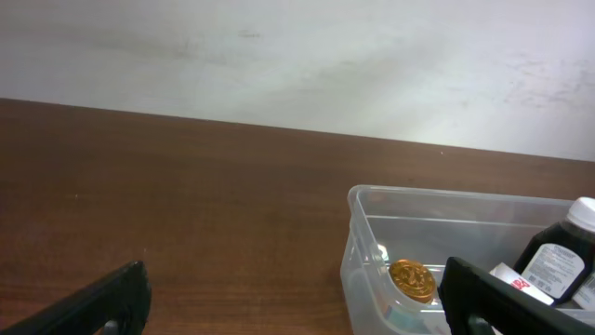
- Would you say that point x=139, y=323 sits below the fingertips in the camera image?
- Yes.
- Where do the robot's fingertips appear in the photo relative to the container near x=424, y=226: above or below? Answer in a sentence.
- In the photo, the robot's fingertips are below the container near x=424, y=226.
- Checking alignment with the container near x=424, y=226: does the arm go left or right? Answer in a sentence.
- The container near x=424, y=226 is positioned to the gripper's right.
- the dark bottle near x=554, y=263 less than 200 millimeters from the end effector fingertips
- No
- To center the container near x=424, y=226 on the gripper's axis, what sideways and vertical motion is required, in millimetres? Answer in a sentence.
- The alignment correction needed for the container near x=424, y=226 in the end effector's frame is 127 millimeters to the right and 114 millimeters down.
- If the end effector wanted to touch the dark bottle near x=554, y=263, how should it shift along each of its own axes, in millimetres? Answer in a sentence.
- In the end effector's own frame, reaching the dark bottle near x=554, y=263 takes a move of 258 millimeters to the right, 146 millimeters down and 157 millimeters forward.
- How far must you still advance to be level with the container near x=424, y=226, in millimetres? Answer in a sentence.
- Depth-wise, along the approach, the container near x=424, y=226 lies in front of the fingers by 175 millimeters.
